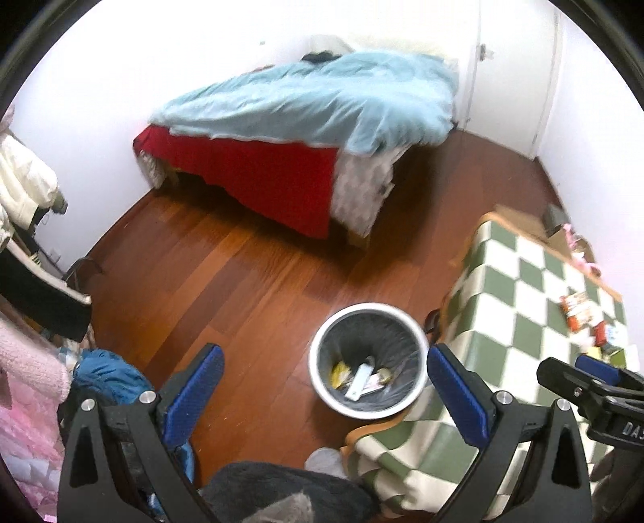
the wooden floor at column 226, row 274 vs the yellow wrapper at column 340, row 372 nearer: the yellow wrapper
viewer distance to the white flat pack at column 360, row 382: 61.8 centimetres
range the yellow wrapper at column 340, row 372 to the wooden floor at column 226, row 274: 58.7 centimetres
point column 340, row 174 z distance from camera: 68.5 centimetres
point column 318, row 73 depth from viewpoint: 126.3 centimetres
